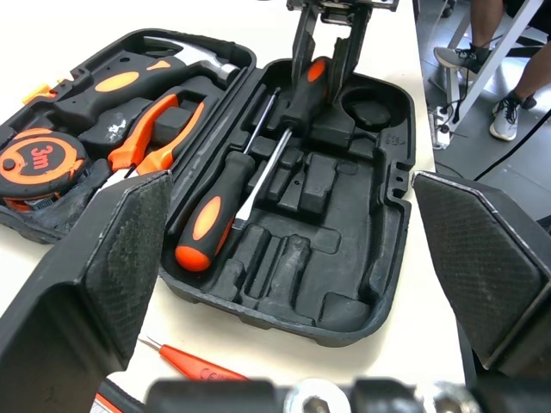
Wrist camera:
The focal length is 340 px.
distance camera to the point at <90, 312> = 6 cm
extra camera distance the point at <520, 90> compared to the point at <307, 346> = 107 cm
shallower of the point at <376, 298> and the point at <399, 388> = the point at <399, 388>
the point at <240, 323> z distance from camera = 21 cm
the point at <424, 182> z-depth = 9 cm
